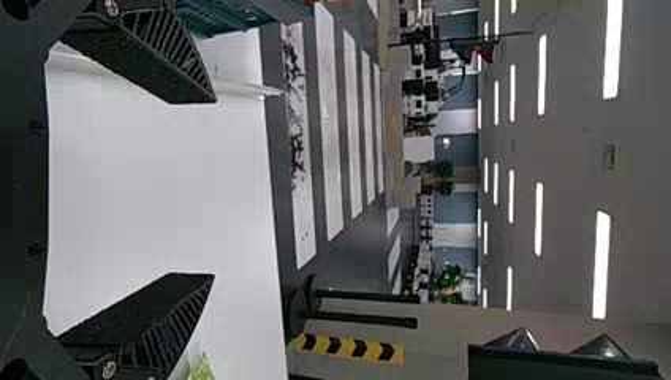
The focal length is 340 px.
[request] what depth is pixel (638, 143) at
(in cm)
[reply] It's about 293 cm away.
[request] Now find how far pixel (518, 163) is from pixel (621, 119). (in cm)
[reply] Estimated: 430 cm.
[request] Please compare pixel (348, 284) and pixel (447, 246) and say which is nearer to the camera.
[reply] Closer: pixel (348, 284)
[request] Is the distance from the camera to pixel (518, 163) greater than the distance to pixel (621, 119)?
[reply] yes
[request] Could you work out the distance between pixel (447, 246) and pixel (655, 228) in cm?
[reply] They're about 1118 cm apart.
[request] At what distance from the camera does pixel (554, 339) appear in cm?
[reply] That's 239 cm.
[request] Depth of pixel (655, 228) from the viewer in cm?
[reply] Somewhere near 272 cm.
